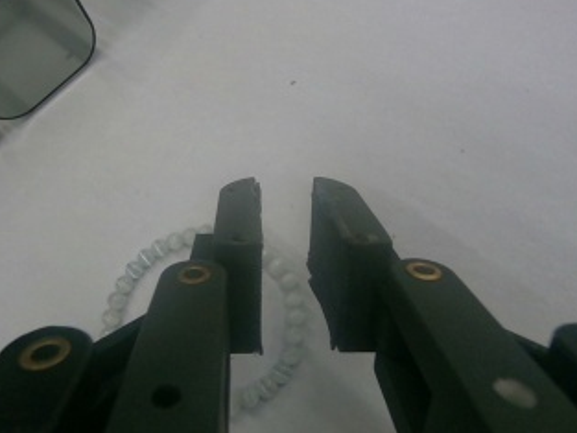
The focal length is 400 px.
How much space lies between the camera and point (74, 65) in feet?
0.585

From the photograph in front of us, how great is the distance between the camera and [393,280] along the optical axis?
0.240 feet

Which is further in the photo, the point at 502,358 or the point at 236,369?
the point at 236,369

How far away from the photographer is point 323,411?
0.112 metres

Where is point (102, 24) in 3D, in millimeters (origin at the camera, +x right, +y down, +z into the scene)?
(-92, -95, 190)

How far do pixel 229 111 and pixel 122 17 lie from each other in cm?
8.6

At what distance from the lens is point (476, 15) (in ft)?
0.558

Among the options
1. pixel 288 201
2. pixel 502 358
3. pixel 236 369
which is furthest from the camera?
pixel 288 201

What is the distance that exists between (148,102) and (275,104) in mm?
55

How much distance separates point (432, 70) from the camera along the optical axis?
161 mm

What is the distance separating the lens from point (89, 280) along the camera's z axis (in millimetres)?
134

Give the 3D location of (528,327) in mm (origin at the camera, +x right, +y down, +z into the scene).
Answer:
(67, 31, 119)

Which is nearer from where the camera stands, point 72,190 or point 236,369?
point 236,369

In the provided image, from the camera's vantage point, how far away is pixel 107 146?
0.158m

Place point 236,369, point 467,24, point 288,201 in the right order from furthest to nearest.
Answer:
1. point 467,24
2. point 288,201
3. point 236,369

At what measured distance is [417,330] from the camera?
0.207 ft

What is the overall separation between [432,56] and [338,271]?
12.1 centimetres

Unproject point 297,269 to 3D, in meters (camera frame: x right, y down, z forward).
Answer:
(0.003, 0.017, 0.130)

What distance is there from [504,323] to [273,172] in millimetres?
86

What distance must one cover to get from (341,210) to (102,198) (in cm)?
10.3

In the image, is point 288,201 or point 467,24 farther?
point 467,24

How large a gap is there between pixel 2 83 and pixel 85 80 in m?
0.042

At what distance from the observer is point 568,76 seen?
0.502 ft
